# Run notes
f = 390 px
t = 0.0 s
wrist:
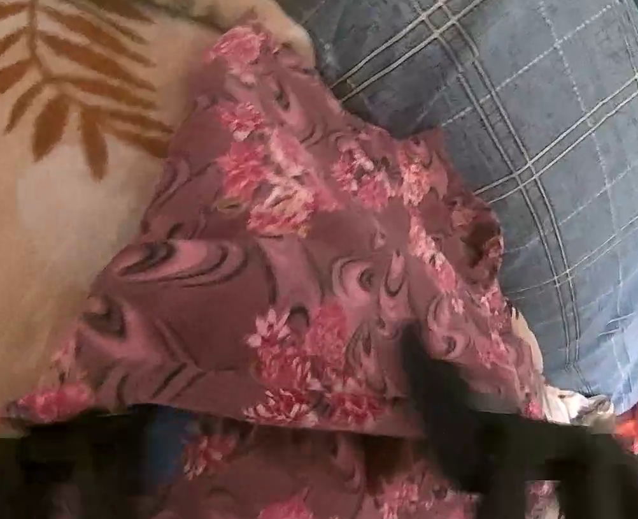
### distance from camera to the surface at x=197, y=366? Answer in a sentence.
In camera coordinates, the surface at x=197, y=366 has a depth of 3.0 in.

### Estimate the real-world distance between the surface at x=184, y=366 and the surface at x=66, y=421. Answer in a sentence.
Between the surface at x=184, y=366 and the surface at x=66, y=421, the distance is 1.1 in.

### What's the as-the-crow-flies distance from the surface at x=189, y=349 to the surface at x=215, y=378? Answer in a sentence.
A string stretched from the surface at x=189, y=349 to the surface at x=215, y=378 would measure 0.3 in.

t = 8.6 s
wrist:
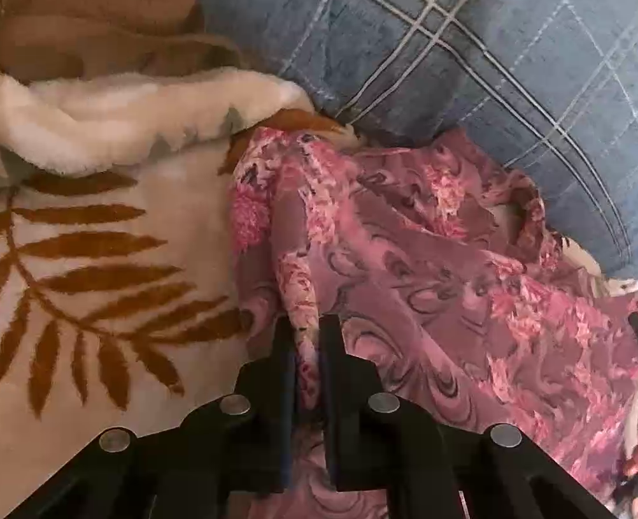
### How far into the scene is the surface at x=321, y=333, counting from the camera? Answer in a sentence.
The image puts the surface at x=321, y=333 at a depth of 4.1 in.

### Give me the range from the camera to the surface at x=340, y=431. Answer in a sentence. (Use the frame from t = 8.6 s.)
The camera's distance to the surface at x=340, y=431 comes out to 2.9 in.

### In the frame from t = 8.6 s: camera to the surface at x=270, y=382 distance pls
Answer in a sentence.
The surface at x=270, y=382 appears at a camera distance of 3.3 in.

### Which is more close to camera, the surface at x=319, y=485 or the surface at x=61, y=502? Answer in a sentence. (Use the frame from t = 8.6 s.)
Looking at the surface at x=319, y=485 and the surface at x=61, y=502, what sits nearer the lens is the surface at x=61, y=502.

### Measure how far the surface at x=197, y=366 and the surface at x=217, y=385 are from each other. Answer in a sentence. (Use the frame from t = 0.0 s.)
Going straight from the surface at x=197, y=366 to the surface at x=217, y=385 covers 0.2 in.

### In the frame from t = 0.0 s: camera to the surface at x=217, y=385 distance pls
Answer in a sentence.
The distance from the camera to the surface at x=217, y=385 is 3.0 in.

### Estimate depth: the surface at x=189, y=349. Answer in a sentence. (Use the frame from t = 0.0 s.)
The surface at x=189, y=349 sits 3.1 in from the camera.

